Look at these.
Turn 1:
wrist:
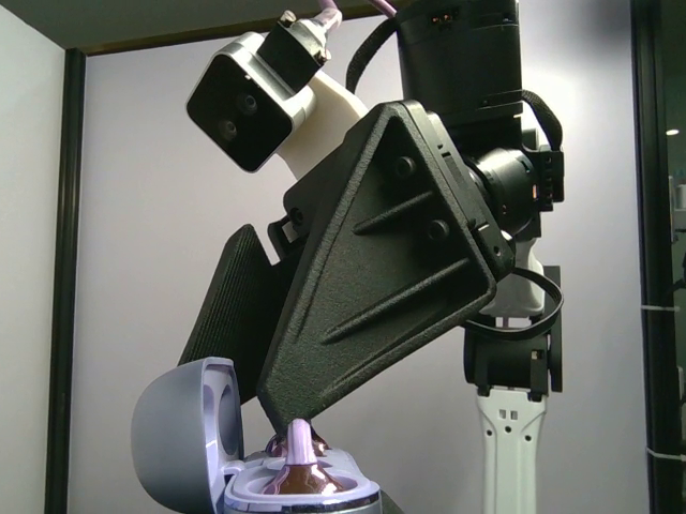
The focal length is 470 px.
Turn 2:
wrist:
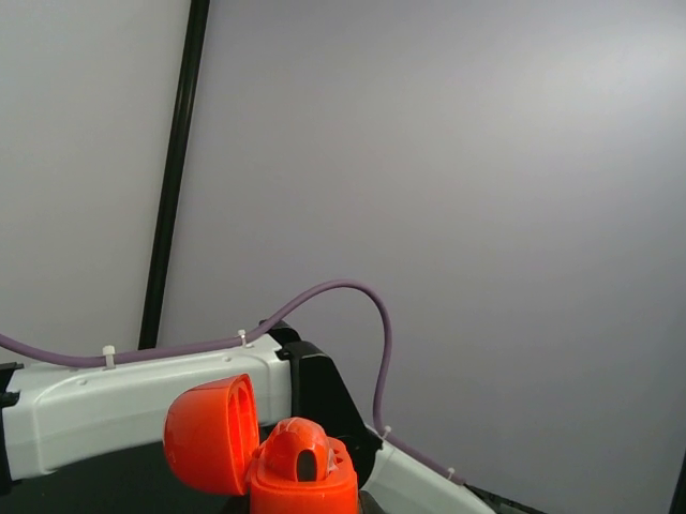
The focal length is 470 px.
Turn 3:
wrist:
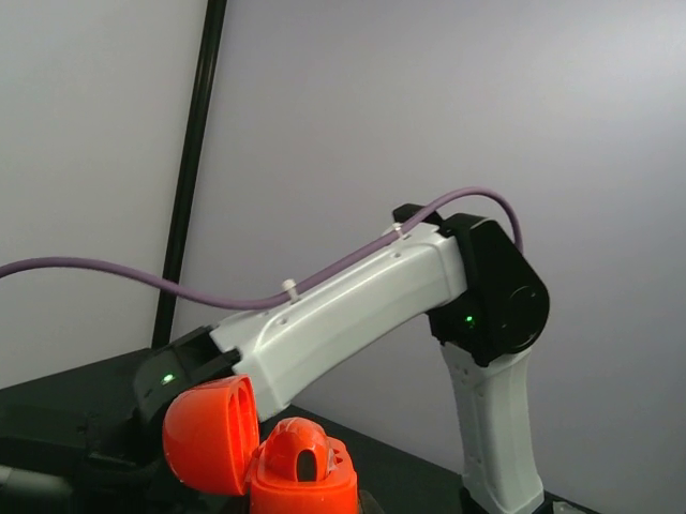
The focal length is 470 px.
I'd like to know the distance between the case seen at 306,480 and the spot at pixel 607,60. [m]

0.844

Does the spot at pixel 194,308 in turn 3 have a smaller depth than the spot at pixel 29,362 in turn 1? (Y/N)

N

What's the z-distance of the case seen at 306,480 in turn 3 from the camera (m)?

0.076

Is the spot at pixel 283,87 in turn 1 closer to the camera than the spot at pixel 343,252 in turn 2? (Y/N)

Y

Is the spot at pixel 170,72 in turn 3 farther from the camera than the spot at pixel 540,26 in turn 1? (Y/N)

Y

